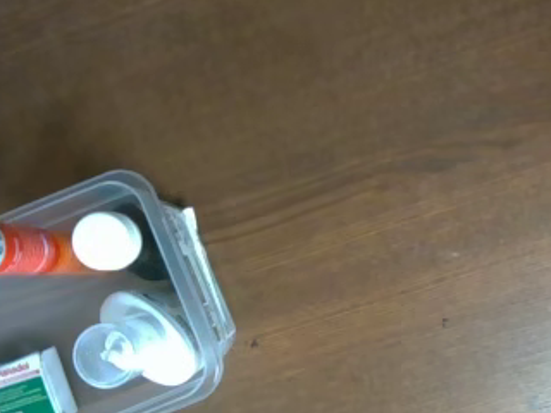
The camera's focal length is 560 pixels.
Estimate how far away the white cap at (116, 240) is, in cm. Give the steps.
Real span ≈ 3.4 cm
Opposite edges: (73, 240), (142, 240)
Apparent span = 142 - 73 = 69 px
Distance from the camera = focal length * real span / apparent span = 560 * 3.4 / 69 = 27.6 cm
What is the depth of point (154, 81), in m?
0.40
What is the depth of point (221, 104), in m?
0.40
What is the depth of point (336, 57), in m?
0.39
